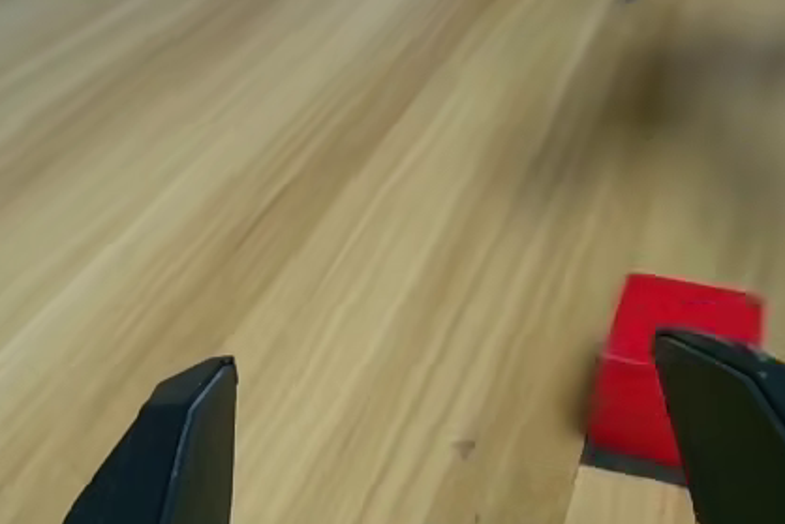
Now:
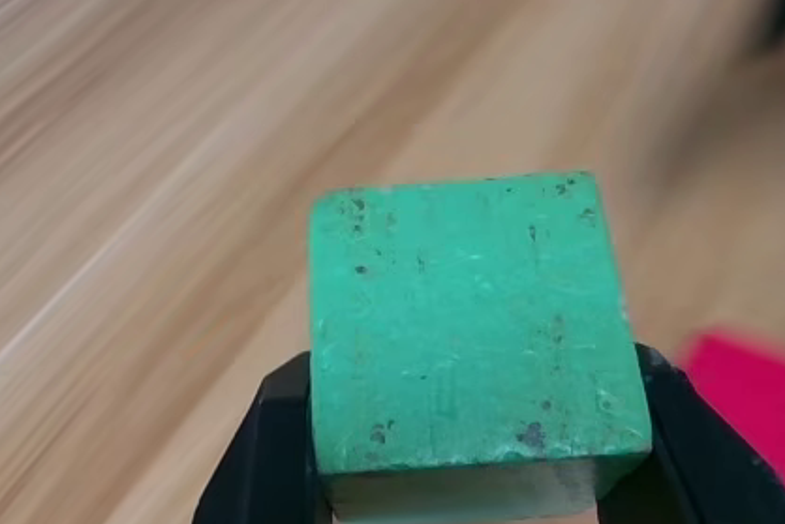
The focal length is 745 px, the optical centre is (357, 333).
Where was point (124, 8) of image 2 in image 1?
[61, 113]
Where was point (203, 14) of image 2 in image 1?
[139, 112]
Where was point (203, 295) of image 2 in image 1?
[165, 327]
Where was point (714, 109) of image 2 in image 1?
[606, 149]
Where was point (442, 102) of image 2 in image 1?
[370, 161]
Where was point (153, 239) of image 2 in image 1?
[109, 287]
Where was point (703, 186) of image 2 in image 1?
[609, 203]
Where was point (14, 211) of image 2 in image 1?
out of view
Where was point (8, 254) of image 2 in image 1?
out of view
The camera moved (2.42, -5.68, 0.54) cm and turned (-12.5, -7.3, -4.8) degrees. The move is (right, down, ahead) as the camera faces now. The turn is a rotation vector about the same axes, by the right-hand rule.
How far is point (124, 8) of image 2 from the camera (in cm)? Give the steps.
In image 1: (61, 113)
Lens distortion: small
Without the rotation = (61, 113) rotated by (12.5, 7.3, 4.8) degrees = (171, -88)
Parallax in y = -88 − 8 = -96 px
Pixels from centre = -88 − 333 = -421 px
Depth = (focal length × move down − pixels from centre × move ahead) ÷ parallax = (745 × (-5.68) − (-421) × 0.54) ÷ (-96) = (-4231.6 − (-227.34)) ÷ (-96) = -4004.26 ÷ (-96) = 41.7 cm
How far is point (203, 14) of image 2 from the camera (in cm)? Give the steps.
In image 1: (139, 112)
Lens distortion: small
Without the rotation = (139, 112) rotated by (12.5, 7.3, 4.8) degrees = (251, -86)
Parallax in y = -86 − 14 = -100 px
Pixels from centre = -86 − 333 = -419 px
Depth = (focal length × move down − pixels from centre × move ahead) ÷ parallax = (745 × (-5.68) − (-419) × 0.54) ÷ (-100) = (-4231.6 − (-226.26)) ÷ (-100) = -4005.34 ÷ (-100) = 40.1 cm
